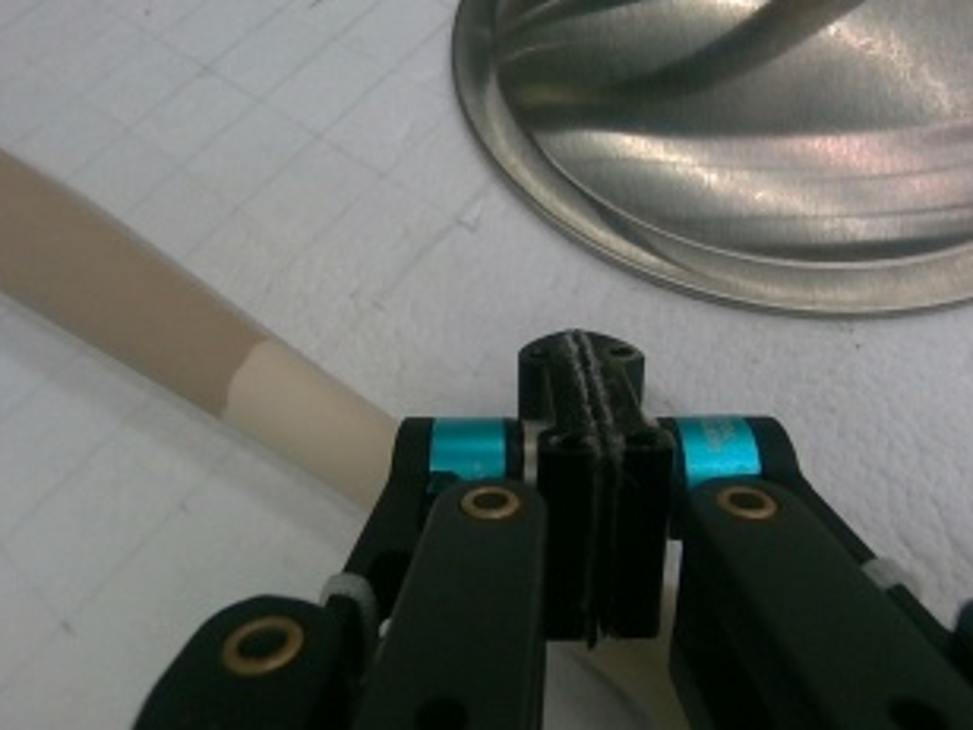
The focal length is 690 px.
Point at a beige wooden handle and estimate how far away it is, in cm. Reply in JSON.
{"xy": [1, 219], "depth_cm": 12.6}
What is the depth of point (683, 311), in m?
0.122
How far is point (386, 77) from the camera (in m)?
0.155
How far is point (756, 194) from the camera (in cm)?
12.4
